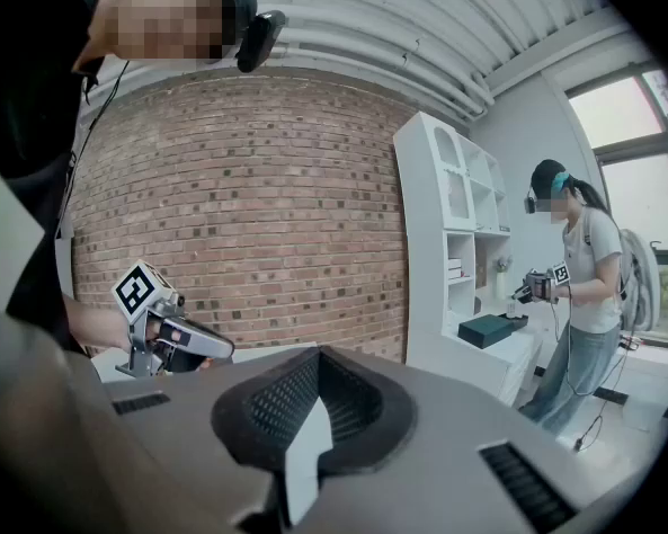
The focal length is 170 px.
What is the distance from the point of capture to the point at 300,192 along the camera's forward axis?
2.660 ft

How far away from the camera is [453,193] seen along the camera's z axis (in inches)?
28.94

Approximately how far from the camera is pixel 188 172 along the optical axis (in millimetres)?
625

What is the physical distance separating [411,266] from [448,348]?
0.47 metres

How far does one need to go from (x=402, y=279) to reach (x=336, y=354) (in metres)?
1.01

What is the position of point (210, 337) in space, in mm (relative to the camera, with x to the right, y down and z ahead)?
(-162, 95, 185)

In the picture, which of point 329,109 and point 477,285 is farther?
point 477,285

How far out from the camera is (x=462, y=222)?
74.7cm

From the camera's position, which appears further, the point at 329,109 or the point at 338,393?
the point at 329,109

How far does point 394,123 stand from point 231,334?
1694 millimetres

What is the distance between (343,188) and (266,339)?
0.89 m

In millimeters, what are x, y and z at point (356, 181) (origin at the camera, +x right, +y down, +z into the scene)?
(131, -480, 905)

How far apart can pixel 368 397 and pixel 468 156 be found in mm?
1545

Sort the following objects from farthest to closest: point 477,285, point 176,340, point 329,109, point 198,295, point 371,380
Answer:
1. point 477,285
2. point 329,109
3. point 198,295
4. point 176,340
5. point 371,380

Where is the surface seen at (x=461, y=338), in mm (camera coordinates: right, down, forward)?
(584, 328, 658)

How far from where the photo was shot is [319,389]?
0.10 meters

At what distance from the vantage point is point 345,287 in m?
0.90

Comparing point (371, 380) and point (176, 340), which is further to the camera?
point (176, 340)

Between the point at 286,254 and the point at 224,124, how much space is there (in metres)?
0.82

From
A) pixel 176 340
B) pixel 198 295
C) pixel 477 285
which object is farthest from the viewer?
pixel 477 285

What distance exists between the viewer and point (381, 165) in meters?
0.95

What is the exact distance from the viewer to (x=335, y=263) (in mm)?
881

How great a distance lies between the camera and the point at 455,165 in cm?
74.3
